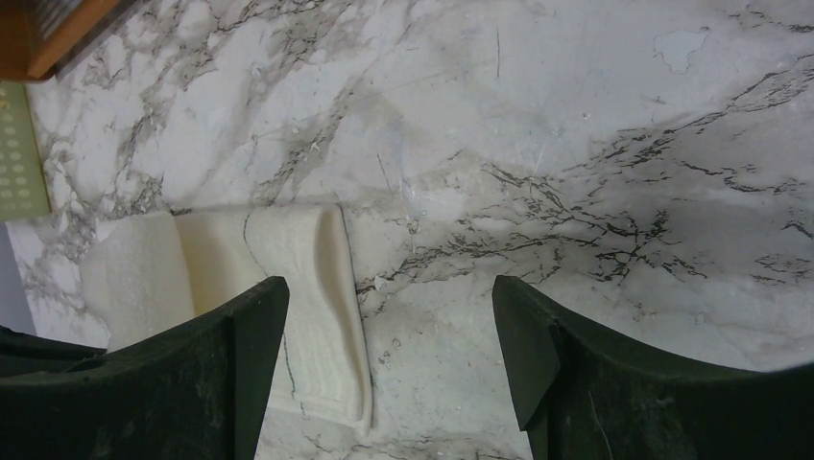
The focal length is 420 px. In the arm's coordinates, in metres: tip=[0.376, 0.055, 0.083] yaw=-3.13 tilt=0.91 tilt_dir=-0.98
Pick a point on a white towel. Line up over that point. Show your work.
White towel: at (247, 244)
Going straight down, the gripper lands at: (475, 251)
Gap right in the image ≈ -0.155 m
Gap up in the image ≈ -0.008 m
Image right, in the arm's axes = (cos(yaw), sin(yaw)) = (cos(-3.13), sin(-3.13)) = (-1.000, -0.012)
Image up, in the arm's axes = (-sin(yaw), cos(yaw)) = (0.012, -1.000)
Move = gap right · image right + gap up · image up = -0.155 · (-1.000, -0.012) + (-0.008) · (0.012, -1.000) = (0.155, 0.010) m
Target = tip + move = (0.376, 0.055) + (0.155, 0.010) = (0.531, 0.065) m
Length of the move = √(0.155² + 0.010²) = 0.155 m
Lined up already (within 0.02 m)? 0.155 ≥ 0.02, so no
